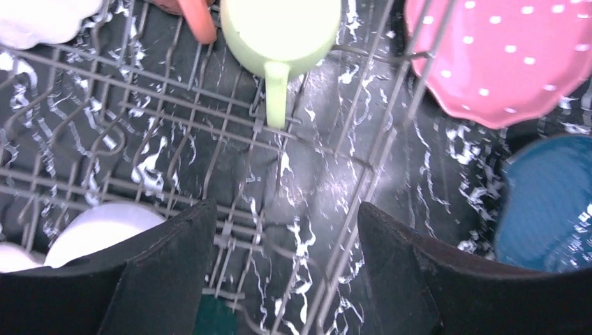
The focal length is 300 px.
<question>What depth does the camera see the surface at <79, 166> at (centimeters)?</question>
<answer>27</answer>
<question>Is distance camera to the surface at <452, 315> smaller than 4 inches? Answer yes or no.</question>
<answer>Yes.</answer>
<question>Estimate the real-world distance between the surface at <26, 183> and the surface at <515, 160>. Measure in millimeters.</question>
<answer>450</answer>
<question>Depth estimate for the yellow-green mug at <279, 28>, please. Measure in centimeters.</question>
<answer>16</answer>
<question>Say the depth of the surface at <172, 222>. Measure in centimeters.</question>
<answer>11</answer>
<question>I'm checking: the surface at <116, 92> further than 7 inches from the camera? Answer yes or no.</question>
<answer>Yes.</answer>
